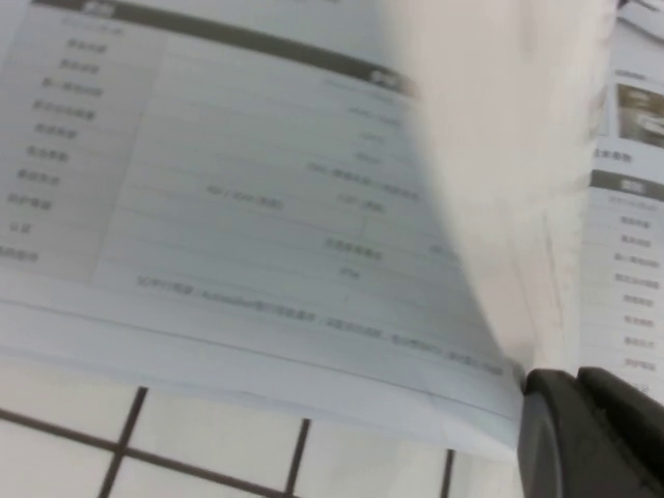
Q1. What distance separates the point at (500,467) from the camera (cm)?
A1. Roughly 21.9 centimeters from the viewpoint.

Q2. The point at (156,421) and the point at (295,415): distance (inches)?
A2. My estimate is 1.7 inches.

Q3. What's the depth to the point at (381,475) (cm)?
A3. 20.7 centimeters, roughly.

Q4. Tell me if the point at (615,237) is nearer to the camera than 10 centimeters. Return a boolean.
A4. false

